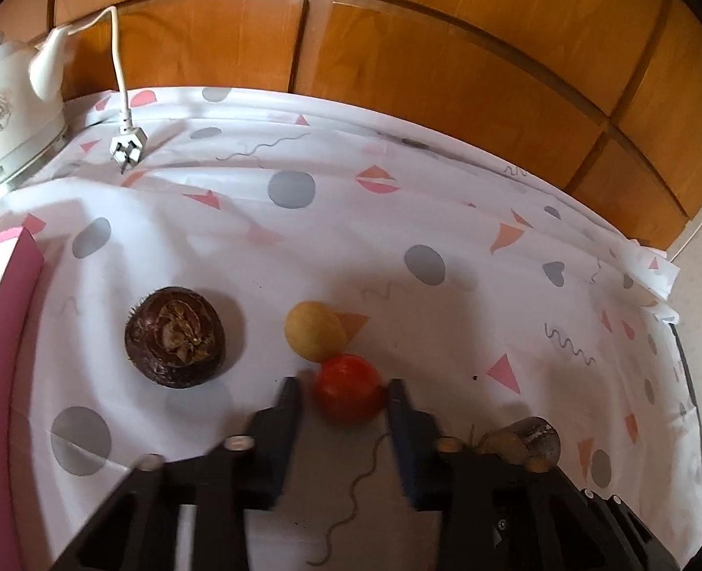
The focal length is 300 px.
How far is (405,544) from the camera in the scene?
3.52 inches

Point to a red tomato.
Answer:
[347,390]

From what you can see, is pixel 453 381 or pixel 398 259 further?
pixel 398 259

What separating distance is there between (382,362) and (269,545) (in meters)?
0.10

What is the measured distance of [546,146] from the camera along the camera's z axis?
0.30 metres

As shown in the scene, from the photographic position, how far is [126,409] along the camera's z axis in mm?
91

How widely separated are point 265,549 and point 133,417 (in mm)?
74

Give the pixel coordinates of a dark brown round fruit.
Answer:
(175, 344)

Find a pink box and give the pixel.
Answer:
(5, 337)

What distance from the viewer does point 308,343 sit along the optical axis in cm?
12.3

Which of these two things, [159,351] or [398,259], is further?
[398,259]

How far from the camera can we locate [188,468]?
6.0 cm

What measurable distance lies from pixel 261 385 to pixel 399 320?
3.20 inches

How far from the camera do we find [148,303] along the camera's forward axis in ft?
0.34

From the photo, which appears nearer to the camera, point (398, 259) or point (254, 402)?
point (254, 402)

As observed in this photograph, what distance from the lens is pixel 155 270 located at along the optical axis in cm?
13.2

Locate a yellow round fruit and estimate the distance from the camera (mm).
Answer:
(315, 330), 124 mm

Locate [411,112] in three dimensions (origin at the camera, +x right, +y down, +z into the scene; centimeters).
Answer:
(6.8, -19.5, 29.6)

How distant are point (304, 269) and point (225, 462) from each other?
0.12 meters

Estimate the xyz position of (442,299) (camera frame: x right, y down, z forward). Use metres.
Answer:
(0.056, 0.008, 0.181)

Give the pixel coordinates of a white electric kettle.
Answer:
(5,116)

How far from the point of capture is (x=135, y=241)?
0.448 feet
